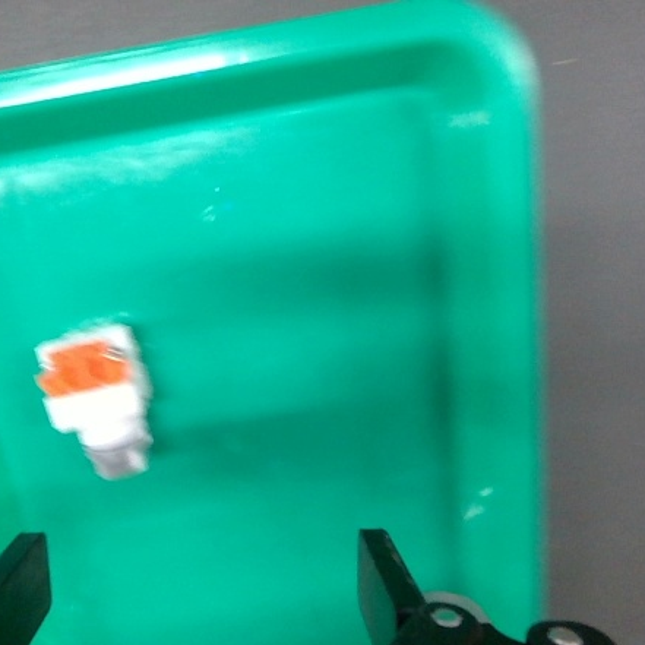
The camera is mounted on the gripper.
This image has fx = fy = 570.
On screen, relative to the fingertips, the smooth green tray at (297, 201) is higher.
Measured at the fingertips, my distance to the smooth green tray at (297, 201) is 15.2 centimetres.
